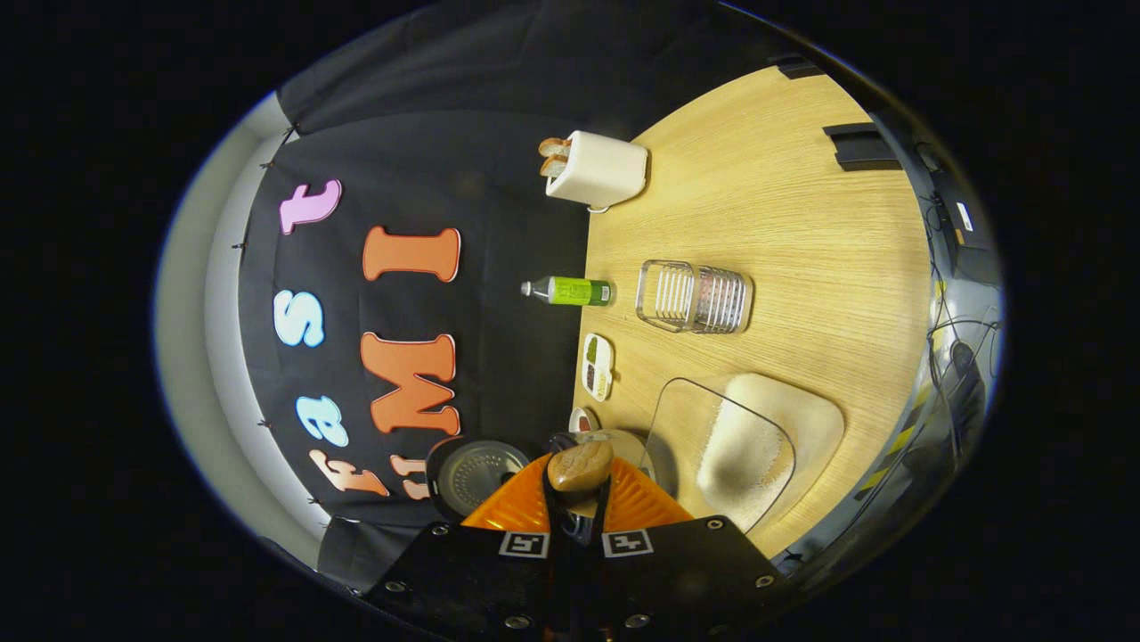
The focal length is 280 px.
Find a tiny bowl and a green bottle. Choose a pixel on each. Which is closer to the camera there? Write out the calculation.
Tiny bowl: at (582, 420), depth ≈ 77.3 cm
Green bottle: at (571, 292), depth ≈ 58.1 cm
Comparison: 58.1 < 77.3
Answer: green bottle
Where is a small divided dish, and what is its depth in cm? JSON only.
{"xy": [598, 366], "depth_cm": 67.5}
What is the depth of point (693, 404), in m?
0.356
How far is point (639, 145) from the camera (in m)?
0.432
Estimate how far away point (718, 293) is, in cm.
25.7
